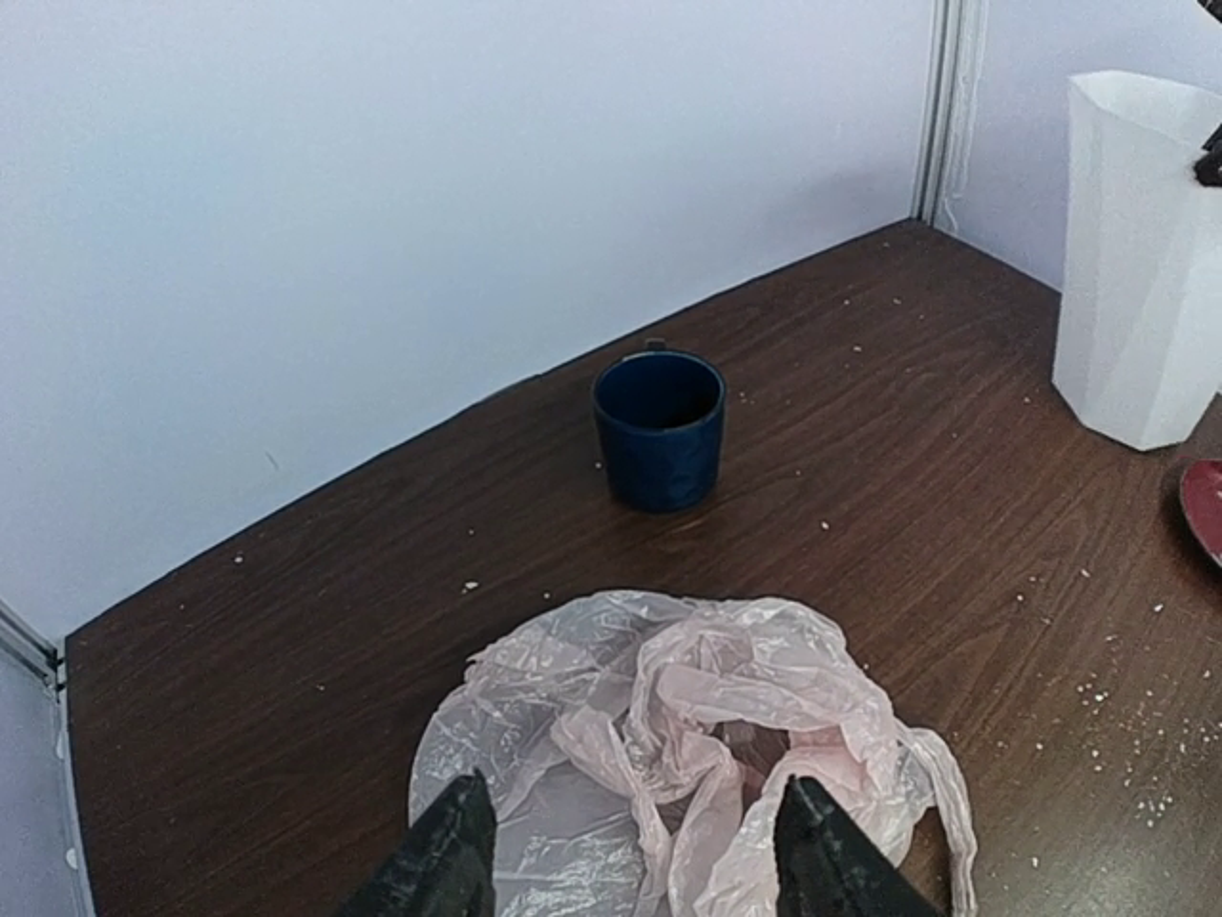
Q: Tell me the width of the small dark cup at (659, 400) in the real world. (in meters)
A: 0.081 m
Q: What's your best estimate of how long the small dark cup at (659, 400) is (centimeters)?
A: 12.1 cm
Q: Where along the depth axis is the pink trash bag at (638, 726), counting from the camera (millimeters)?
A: 309 mm
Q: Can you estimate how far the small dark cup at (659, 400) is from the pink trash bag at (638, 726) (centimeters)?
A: 24.5 cm
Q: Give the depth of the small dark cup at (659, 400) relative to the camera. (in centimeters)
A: 47.1 cm
